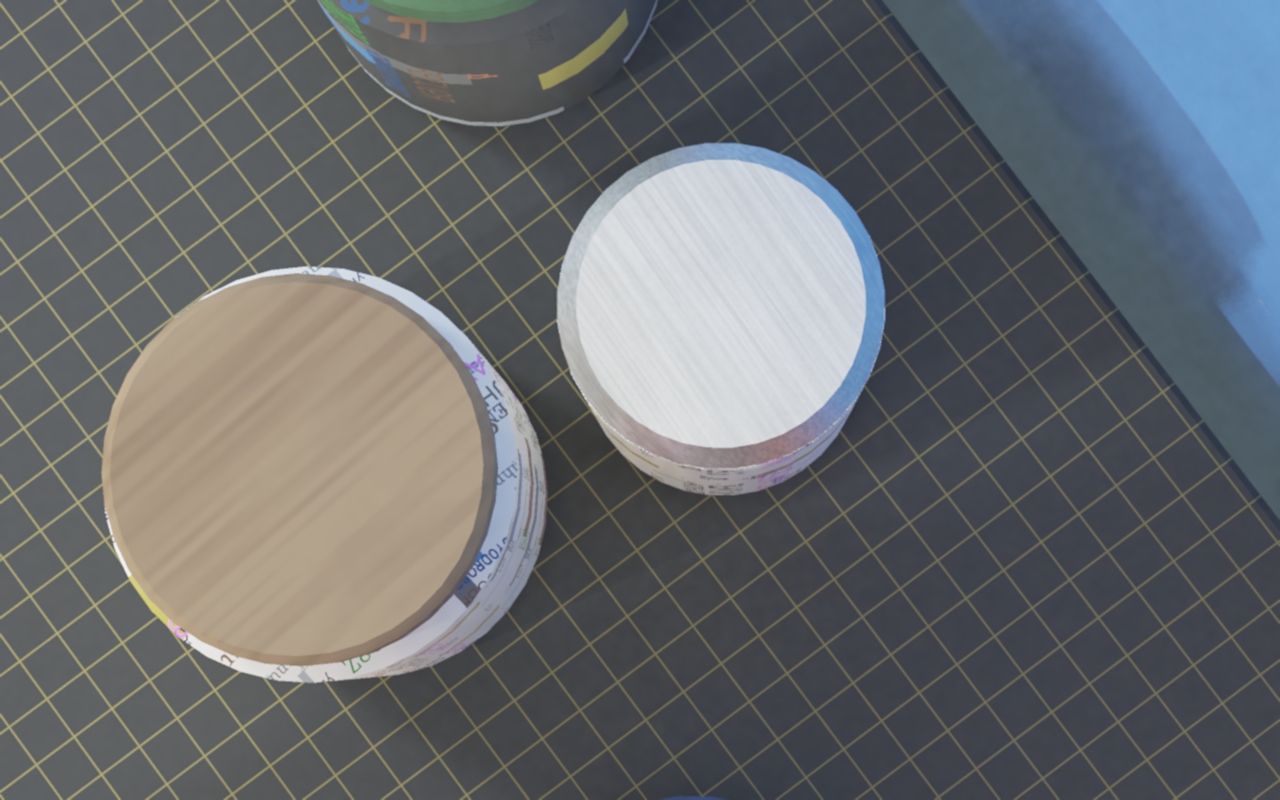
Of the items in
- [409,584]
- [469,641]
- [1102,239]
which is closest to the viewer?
[409,584]

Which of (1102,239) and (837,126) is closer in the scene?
(837,126)

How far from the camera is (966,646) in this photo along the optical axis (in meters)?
0.76

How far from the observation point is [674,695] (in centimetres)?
76.2

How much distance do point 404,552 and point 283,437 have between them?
0.108 feet

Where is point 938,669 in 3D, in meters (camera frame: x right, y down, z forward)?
(0.070, 0.063, 0.760)

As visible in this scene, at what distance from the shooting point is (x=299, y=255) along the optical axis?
77.2cm

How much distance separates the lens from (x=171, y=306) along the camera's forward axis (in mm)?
772

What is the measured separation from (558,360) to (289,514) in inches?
5.88

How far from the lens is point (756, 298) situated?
2.118 feet

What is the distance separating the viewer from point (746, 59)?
2.535 ft

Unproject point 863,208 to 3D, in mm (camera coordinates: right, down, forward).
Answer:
(53, -46, 769)

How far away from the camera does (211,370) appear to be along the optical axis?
0.63m

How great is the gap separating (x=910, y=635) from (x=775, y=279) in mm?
145

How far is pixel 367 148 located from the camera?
0.77m

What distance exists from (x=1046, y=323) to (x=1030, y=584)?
6.2 cm

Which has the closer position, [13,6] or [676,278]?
[676,278]
